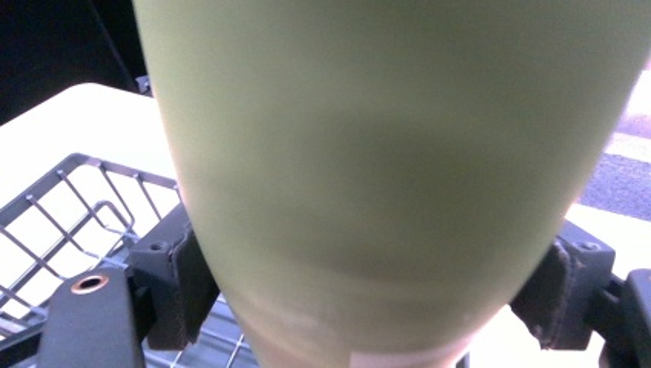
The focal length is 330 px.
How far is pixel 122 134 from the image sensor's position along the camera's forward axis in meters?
0.393

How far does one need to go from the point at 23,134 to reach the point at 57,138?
44 millimetres

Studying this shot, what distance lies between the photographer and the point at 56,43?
2.846 ft

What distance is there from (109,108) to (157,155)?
0.425ft

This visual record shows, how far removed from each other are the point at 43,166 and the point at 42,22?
28.41 inches

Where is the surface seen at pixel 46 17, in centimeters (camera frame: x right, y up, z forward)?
(-69.4, 41.5, 82.8)

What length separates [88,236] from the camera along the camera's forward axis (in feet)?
0.946

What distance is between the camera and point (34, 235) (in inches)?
11.77

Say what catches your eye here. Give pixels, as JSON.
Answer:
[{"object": "bottle", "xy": [384, 167]}]

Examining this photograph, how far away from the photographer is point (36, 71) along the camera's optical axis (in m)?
0.842

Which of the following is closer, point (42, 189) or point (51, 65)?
point (42, 189)

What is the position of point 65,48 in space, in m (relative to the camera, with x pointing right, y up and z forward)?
(-0.698, 0.364, 0.890)

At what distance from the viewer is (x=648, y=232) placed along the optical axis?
29.0 centimetres

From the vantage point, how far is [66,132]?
1.298 feet

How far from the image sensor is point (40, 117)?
415 mm

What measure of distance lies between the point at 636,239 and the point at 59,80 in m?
1.208

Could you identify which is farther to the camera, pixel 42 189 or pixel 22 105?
pixel 22 105
